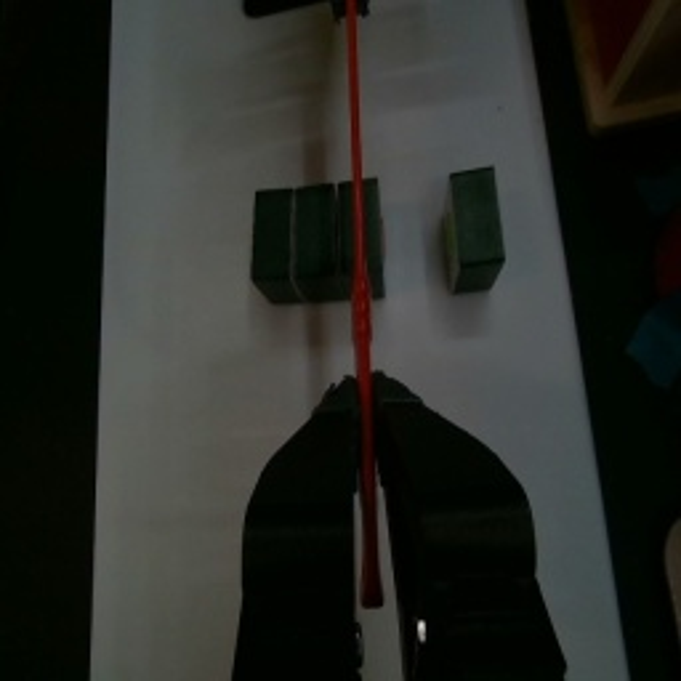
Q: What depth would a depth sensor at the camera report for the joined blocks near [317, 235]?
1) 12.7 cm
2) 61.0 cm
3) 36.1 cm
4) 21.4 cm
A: 4
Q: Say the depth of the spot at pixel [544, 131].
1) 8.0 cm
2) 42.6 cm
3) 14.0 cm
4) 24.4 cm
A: 4
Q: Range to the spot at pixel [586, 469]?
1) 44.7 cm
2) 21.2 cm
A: 2
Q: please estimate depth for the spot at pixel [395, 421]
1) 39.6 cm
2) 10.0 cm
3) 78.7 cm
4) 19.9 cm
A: 2
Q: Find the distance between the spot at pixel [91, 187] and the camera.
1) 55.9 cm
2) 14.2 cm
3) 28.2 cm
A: 3
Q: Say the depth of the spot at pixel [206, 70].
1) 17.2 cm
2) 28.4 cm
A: 2
